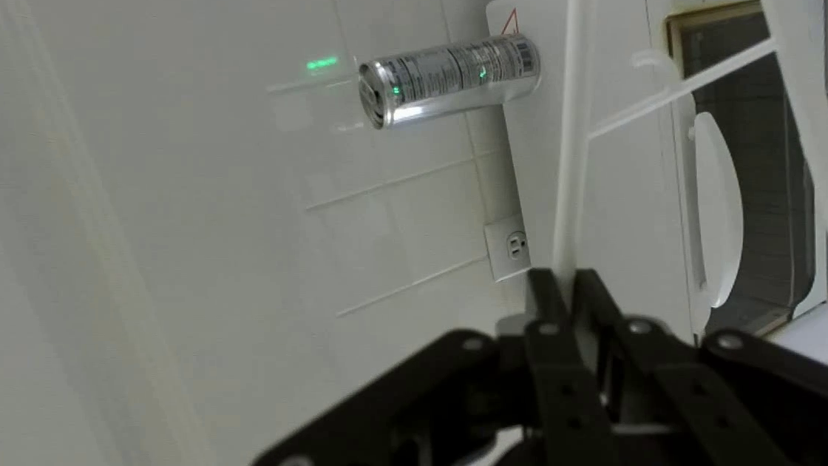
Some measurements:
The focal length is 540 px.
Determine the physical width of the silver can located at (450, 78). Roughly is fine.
6 cm.

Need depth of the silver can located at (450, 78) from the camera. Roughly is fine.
45 cm.

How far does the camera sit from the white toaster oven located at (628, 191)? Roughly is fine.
45 cm.

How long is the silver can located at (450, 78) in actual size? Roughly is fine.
16 cm.

